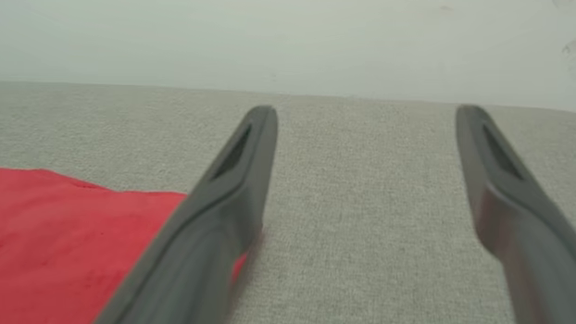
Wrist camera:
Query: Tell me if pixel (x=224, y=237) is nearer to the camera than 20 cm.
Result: yes
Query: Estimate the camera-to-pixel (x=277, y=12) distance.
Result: 69 cm
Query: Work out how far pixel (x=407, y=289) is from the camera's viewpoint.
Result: 28 cm
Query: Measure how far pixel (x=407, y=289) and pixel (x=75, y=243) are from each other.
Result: 19 cm
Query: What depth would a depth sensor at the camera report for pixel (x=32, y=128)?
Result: 48 cm
